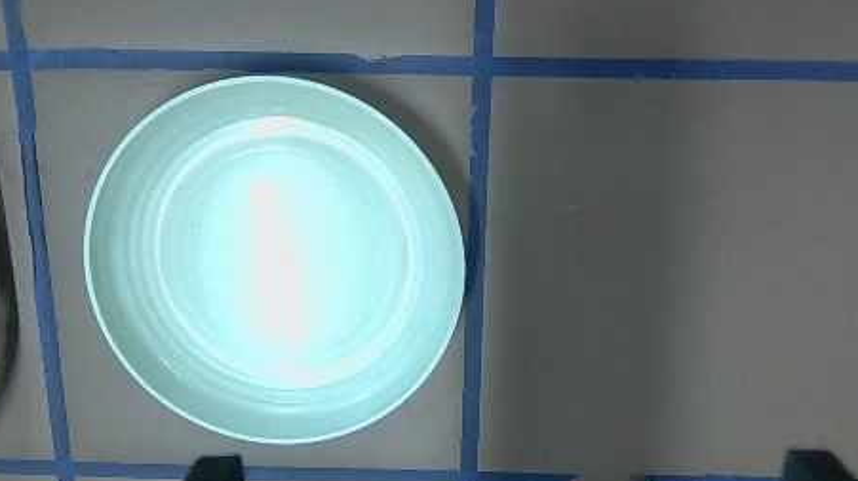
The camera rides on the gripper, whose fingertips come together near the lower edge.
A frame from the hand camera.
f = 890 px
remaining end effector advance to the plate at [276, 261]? around 31.6 cm
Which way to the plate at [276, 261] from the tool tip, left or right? left
